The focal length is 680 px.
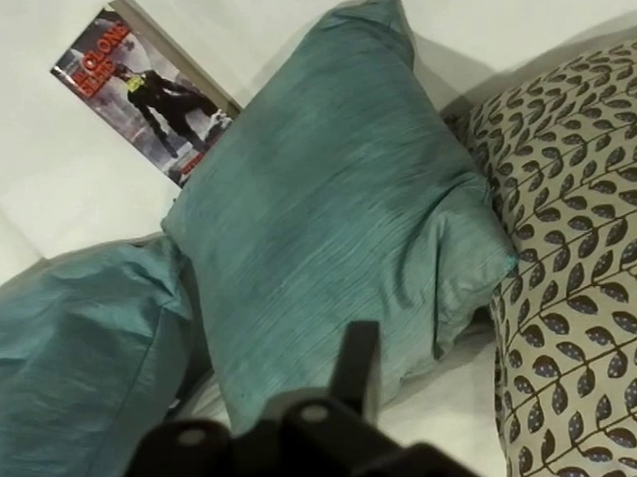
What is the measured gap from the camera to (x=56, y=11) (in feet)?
2.476

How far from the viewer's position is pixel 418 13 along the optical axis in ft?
2.274

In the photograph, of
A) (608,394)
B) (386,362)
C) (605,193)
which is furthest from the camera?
(386,362)

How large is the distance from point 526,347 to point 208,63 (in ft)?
1.550

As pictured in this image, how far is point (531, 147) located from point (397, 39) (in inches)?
7.90

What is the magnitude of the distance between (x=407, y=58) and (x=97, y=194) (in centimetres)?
40.6

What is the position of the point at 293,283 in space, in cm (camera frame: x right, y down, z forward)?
(-2.1, 4.0, 60.3)

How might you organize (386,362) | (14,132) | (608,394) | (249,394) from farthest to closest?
(14,132) > (249,394) > (386,362) > (608,394)

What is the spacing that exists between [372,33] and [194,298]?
1.270 feet

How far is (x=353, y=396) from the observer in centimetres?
12.5

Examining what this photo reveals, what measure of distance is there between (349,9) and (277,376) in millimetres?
364

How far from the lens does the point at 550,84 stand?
0.609 metres

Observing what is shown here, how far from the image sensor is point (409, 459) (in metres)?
0.093

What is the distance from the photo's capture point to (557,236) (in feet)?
1.544

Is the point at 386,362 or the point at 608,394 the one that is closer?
the point at 608,394

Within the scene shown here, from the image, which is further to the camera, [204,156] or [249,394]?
[204,156]

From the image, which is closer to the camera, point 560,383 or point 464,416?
point 560,383

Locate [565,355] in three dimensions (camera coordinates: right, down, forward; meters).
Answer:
(0.163, 0.078, 0.432)

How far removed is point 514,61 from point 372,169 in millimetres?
229

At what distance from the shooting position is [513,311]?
469mm

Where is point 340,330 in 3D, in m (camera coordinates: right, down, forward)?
(0.019, 0.077, 0.576)

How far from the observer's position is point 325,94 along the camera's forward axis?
2.121 feet

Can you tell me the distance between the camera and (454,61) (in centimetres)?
70.9
